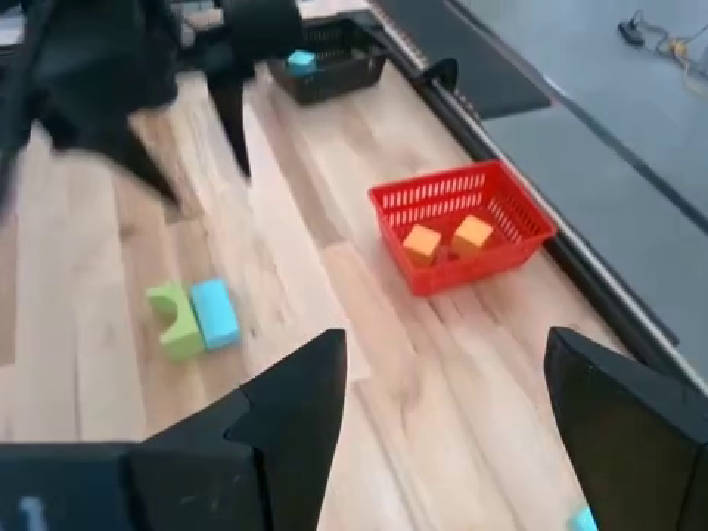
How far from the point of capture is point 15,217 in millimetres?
513

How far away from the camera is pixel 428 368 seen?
16.18 inches

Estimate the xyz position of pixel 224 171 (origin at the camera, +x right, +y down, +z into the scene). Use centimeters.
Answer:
(-14.5, -10.6, 56.6)

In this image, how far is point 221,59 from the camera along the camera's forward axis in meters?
0.283

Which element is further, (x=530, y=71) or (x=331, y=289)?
(x=530, y=71)

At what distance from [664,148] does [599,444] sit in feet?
8.110

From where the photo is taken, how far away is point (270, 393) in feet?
0.249

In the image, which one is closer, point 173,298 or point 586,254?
point 173,298

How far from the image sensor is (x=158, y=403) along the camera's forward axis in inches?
15.33

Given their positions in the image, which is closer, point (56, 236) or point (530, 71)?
point (56, 236)

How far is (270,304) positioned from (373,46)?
46.5cm

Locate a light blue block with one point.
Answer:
[301,64]

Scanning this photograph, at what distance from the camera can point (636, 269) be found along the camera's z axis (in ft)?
5.242

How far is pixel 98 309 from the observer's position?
445 mm

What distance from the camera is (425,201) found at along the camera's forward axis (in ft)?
1.638

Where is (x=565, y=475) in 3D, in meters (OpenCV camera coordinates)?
(0.162, 0.161, 0.352)

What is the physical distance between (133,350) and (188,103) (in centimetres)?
36.4

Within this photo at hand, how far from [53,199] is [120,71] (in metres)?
0.378
